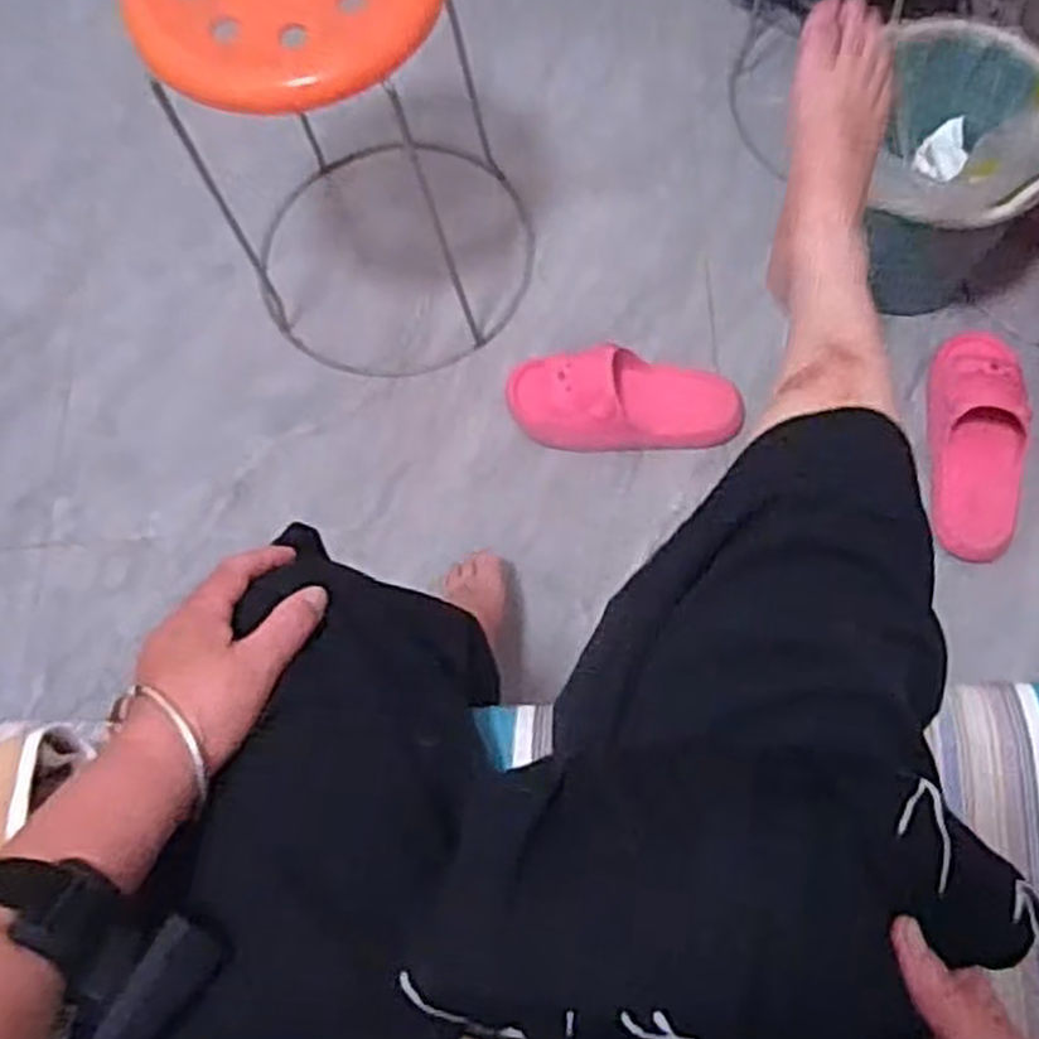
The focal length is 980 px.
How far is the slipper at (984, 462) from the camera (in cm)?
111.8
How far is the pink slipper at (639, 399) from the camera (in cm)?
113.6
